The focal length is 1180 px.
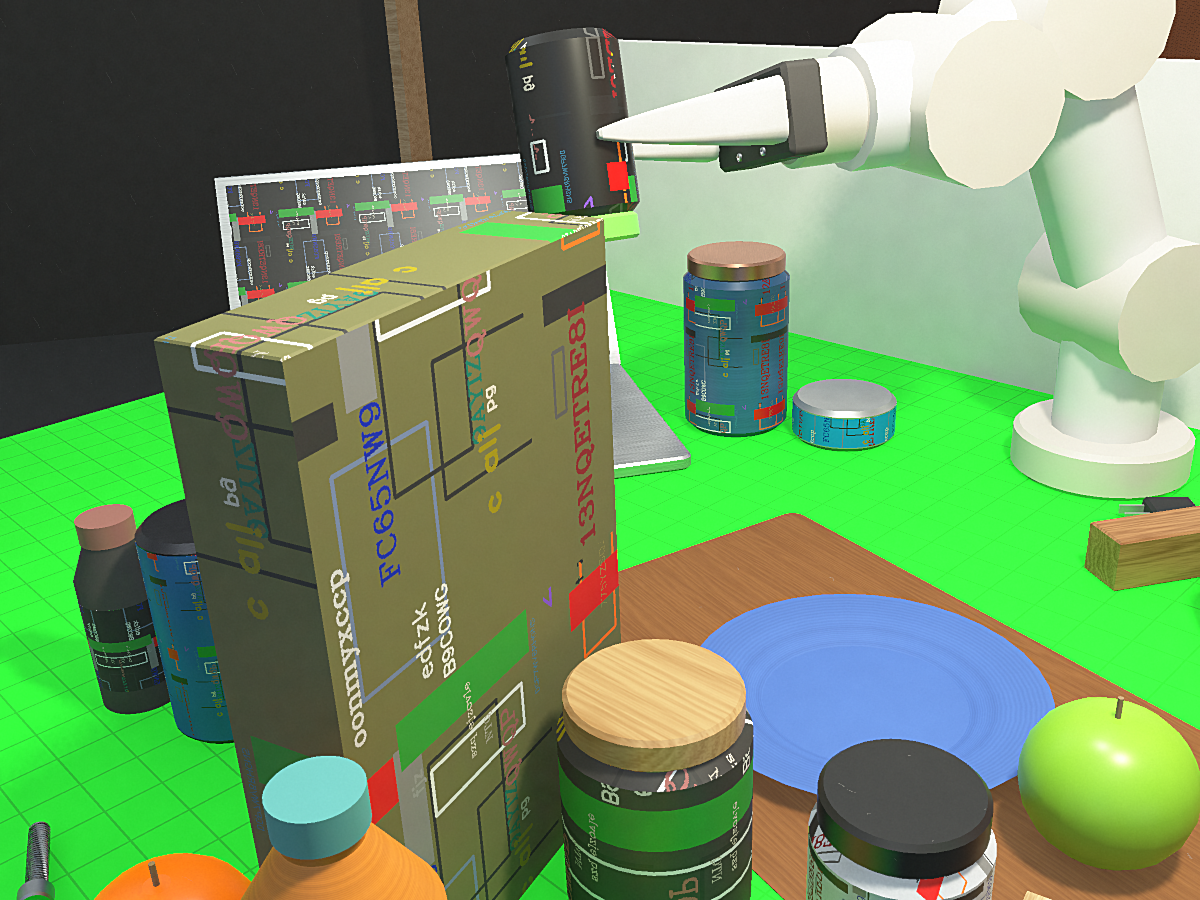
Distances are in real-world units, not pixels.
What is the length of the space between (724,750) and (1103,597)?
0.38 metres

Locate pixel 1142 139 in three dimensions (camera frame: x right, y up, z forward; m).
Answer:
(0.358, 0.205, 0.779)

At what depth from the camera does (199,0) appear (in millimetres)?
3469

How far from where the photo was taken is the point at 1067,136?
76.4 centimetres

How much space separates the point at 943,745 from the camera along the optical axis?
0.60 meters

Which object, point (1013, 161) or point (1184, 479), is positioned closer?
point (1013, 161)

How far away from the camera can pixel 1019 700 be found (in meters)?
0.62

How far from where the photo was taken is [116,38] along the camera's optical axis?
3469mm

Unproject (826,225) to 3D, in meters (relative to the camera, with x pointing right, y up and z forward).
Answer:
(0.226, 0.224, 1.177)

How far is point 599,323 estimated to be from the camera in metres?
0.51

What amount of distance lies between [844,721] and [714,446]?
1.268ft

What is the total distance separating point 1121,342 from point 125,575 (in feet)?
2.14

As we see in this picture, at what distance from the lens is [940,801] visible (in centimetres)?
40.6

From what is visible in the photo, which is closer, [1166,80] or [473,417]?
[473,417]

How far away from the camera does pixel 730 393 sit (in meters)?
0.98

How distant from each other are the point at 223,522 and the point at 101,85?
3.59m

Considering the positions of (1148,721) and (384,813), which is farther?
(1148,721)
